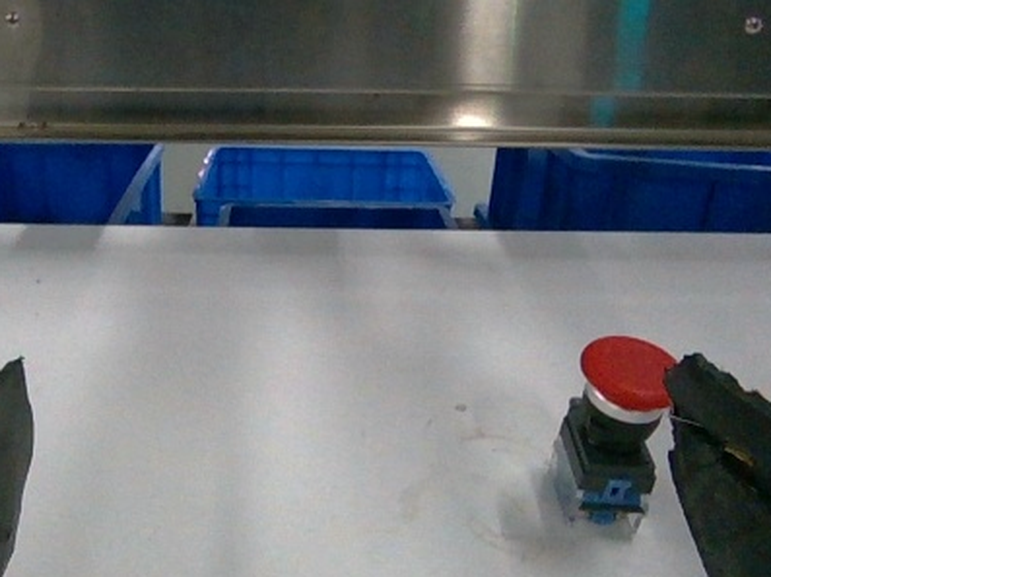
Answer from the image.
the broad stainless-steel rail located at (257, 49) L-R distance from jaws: left by 2 centimeters
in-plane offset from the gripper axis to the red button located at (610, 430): right by 12 centimeters, down by 14 centimeters
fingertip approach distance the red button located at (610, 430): 14 centimeters
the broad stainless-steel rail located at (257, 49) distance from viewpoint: 44 centimeters
